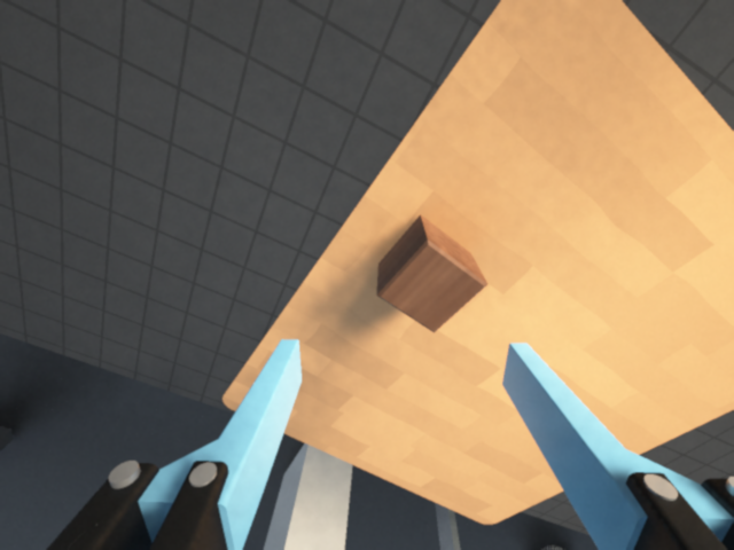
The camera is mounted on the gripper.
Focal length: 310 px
### Could you estimate how far the spot at pixel (126,87) is from the camera? Reply in plain English.
The distance between the lens and the spot at pixel (126,87) is 12 cm.

### Could you estimate how far the block at (428,275) is from the camera? Reply in plain English.
The distance between the lens and the block at (428,275) is 12 cm.

### Could you estimate how far the spot at pixel (315,109) is from the camera? Reply in plain English.
The distance between the lens and the spot at pixel (315,109) is 12 cm.

### Could you estimate how far the spot at pixel (33,398) is from the camera? Reply in plain English.
The distance between the lens and the spot at pixel (33,398) is 139 cm.

### Could you estimate how far the spot at pixel (361,435) is from the camera? Reply in plain English.
The distance between the lens and the spot at pixel (361,435) is 22 cm.

### Could you estimate how far the spot at pixel (635,387) is from the camera? Reply in plain English.
The distance between the lens and the spot at pixel (635,387) is 18 cm.

